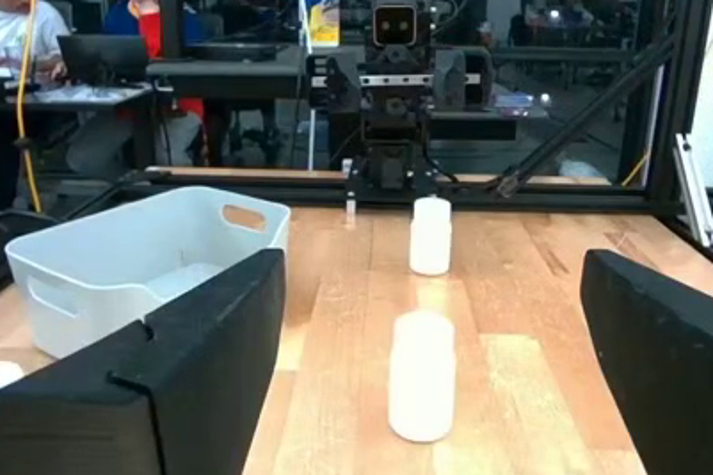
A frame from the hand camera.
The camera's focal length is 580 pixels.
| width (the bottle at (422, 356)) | 38 millimeters |
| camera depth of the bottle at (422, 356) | 335 millimeters |
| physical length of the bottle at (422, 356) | 78 millimeters |
